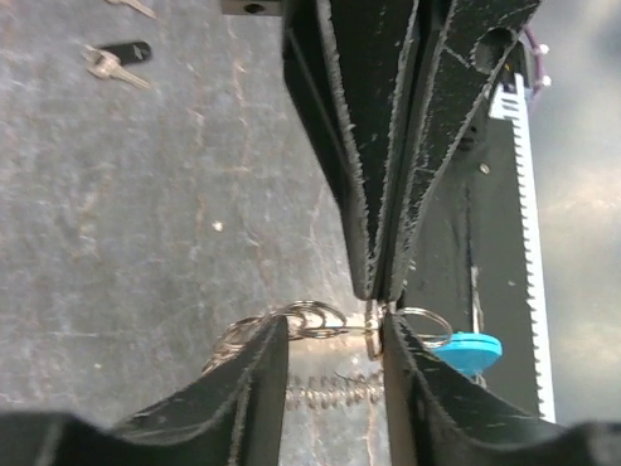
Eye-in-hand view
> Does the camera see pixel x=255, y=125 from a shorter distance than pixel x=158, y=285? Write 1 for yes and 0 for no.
0
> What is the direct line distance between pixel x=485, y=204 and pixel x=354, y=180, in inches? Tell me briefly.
Roughly 13.9 inches.
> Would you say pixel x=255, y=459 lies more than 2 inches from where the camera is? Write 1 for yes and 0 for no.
1
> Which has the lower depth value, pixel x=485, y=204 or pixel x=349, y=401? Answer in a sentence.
The closer one is pixel x=349, y=401.
